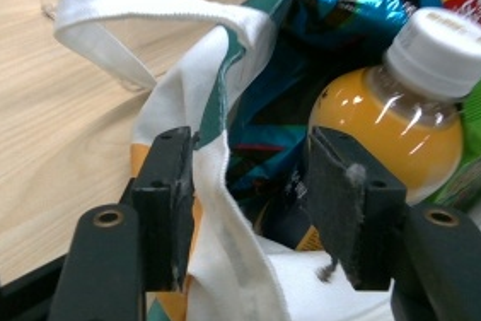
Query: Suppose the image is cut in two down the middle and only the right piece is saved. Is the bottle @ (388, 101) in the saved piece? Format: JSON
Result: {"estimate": "yes"}
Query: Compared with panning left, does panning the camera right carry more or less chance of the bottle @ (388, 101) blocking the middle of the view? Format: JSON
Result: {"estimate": "more"}
